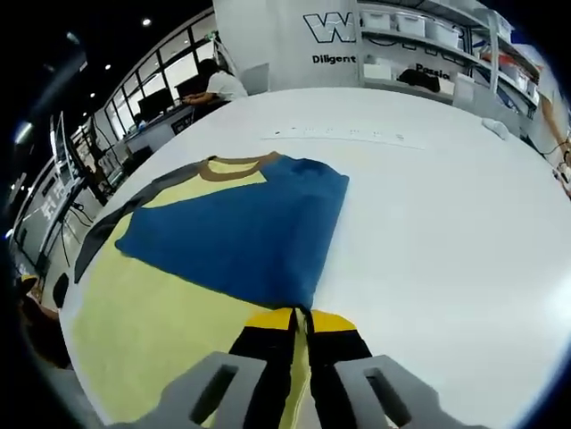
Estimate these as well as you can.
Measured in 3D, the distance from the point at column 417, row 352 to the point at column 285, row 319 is 106 mm.
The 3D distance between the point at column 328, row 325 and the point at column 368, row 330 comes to 55 mm.
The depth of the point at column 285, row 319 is 86 mm.
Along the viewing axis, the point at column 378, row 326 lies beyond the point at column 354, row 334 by 40 mm.
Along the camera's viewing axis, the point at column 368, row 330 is 113 mm out.
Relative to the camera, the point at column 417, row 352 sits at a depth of 91 mm.
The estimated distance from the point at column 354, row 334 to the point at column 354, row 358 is 16 mm.
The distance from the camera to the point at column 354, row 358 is 58 mm.
